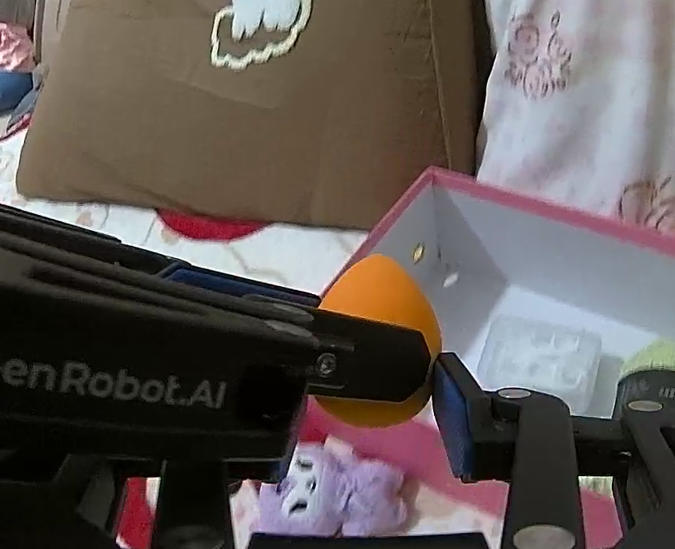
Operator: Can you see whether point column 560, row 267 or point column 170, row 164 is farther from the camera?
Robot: Point column 170, row 164
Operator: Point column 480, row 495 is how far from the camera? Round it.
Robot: Approx. 0.36 m
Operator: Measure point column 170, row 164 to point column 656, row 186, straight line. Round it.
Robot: Approx. 0.49 m
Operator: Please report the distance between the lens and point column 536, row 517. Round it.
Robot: Approx. 0.06 m
